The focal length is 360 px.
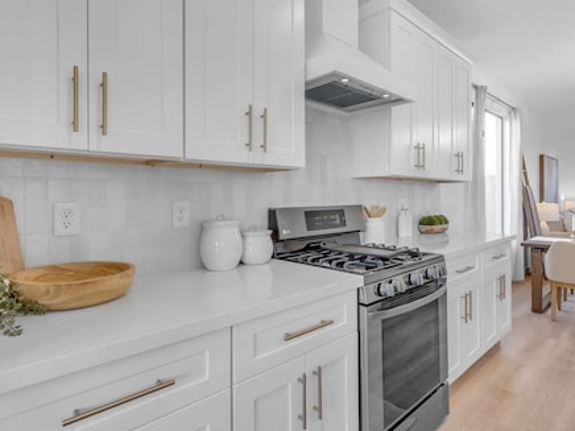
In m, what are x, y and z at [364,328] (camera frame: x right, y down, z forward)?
(0.31, 0.46, 1.47)

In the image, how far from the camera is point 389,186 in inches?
109

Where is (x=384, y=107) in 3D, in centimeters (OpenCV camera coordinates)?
(61, -69, 220)

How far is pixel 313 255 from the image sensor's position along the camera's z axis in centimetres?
189

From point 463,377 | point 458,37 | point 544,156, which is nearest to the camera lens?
point 463,377

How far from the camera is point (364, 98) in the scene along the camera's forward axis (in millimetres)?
2052

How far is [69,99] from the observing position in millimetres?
1038

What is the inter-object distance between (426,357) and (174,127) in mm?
1615

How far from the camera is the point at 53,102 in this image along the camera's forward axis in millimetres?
1012

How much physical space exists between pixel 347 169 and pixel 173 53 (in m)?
1.45

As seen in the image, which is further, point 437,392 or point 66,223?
point 437,392

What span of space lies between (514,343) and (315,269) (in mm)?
2376

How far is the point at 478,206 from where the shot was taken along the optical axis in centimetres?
386

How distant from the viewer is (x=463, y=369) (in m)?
2.26

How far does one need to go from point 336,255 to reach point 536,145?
229 inches

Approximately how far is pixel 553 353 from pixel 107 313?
3195mm

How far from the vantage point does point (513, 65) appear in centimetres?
379

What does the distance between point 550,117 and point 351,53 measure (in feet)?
20.9

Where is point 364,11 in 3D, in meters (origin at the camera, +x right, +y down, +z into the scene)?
(0.50, -1.32, 2.22)

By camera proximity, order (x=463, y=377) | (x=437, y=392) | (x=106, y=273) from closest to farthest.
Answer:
1. (x=106, y=273)
2. (x=437, y=392)
3. (x=463, y=377)

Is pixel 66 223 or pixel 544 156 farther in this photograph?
pixel 544 156

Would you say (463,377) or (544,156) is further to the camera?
(544,156)

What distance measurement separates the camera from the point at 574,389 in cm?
227
